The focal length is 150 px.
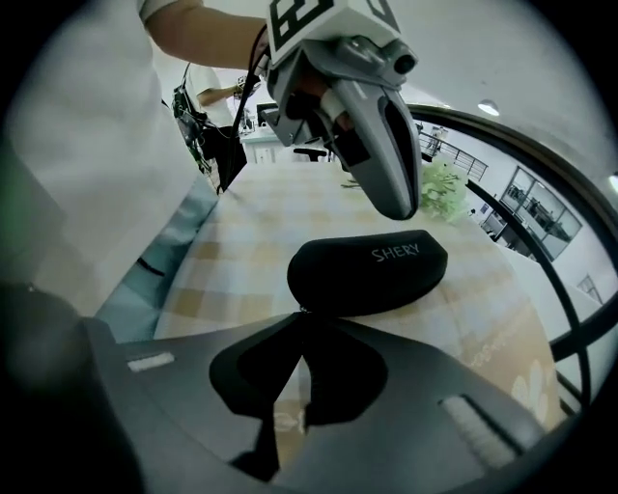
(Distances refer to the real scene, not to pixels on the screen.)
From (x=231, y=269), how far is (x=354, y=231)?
0.165m

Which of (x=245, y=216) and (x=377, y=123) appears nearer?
(x=377, y=123)

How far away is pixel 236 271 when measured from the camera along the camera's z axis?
149 mm

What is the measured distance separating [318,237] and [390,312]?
0.387 feet

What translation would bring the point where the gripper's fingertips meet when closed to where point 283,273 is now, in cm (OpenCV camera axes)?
(-1.8, -2.0, 4.3)

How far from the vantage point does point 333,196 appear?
0.264 m

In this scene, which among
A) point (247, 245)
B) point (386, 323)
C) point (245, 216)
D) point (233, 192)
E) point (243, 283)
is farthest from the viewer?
point (233, 192)

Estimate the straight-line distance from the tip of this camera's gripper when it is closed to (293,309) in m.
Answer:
0.019

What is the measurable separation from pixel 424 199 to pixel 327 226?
0.224 metres

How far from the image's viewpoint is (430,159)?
49.7cm

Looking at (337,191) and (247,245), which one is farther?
(337,191)

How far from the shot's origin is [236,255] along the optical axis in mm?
164

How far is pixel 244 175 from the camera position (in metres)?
0.340

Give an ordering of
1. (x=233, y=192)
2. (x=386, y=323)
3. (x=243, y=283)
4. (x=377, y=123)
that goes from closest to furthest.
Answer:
1. (x=377, y=123)
2. (x=386, y=323)
3. (x=243, y=283)
4. (x=233, y=192)

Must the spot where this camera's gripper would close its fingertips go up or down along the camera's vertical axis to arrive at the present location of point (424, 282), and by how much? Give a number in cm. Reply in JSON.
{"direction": "up", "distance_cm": 2.2}

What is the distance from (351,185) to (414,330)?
281mm

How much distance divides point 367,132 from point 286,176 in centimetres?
29.2

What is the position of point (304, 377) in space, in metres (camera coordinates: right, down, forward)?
(-0.002, 0.101, 0.086)

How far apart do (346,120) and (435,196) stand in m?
0.315

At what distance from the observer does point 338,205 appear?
9.52 inches

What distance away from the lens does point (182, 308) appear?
0.114 m

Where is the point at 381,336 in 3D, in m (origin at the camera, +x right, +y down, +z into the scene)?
(0.038, 0.048, 0.063)

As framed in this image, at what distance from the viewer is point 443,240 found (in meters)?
0.190

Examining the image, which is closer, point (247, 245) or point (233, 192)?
point (247, 245)

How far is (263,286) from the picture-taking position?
5.45 inches

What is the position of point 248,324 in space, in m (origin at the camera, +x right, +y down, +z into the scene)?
(-0.051, 0.073, 0.113)

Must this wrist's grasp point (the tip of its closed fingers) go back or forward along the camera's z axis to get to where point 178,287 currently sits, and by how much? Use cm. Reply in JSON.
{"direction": "forward", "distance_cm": 2.2}
